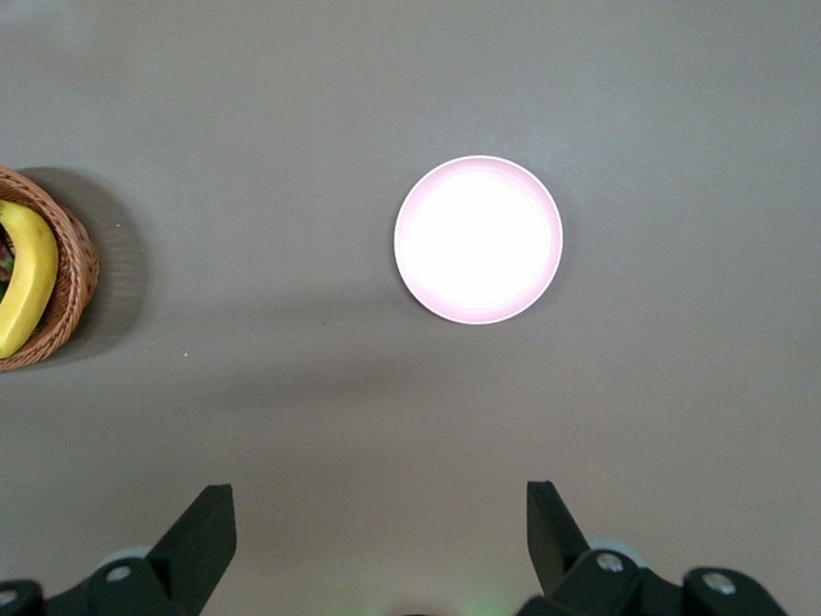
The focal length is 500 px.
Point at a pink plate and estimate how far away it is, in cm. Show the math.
Pixel: (477, 239)
Endpoints: (477, 155), (477, 324)
Apparent size = 324 - 155 = 169 px
Physical size ≈ 19.6 cm
Distance from the camera = focal length · physical size / apparent size = 500 · 19.6 / 169 = 58.0 cm
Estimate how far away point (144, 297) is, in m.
0.643
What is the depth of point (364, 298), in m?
0.624
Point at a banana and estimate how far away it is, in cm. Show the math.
Pixel: (26, 275)
Endpoints: (29, 208), (29, 338)
Apparent size = 338 - 208 = 130 px
Physical size ≈ 15.6 cm
Distance from the camera = focal length · physical size / apparent size = 500 · 15.6 / 130 = 60.0 cm
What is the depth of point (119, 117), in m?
0.605
